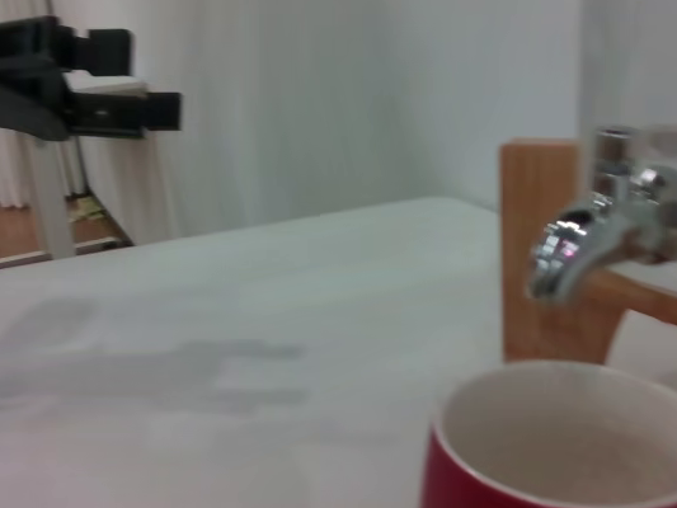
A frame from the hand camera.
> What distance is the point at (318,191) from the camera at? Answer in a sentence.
From the lens, the point at (318,191) is about 1140 mm away.
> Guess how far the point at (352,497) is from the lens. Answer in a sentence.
The camera is separated from the point at (352,497) by 344 mm.
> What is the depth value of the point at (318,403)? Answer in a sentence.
From the look of it, the point at (318,403) is 421 mm from the camera.
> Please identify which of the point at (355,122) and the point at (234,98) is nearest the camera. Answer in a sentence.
Between the point at (355,122) and the point at (234,98), the lens is nearest to the point at (355,122).
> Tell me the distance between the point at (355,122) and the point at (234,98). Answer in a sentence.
Between the point at (355,122) and the point at (234,98), the distance is 481 mm.
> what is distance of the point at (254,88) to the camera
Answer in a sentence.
Looking through the camera, the point at (254,88) is about 1294 mm away.
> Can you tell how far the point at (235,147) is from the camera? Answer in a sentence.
The photo places the point at (235,147) at a depth of 1457 mm.
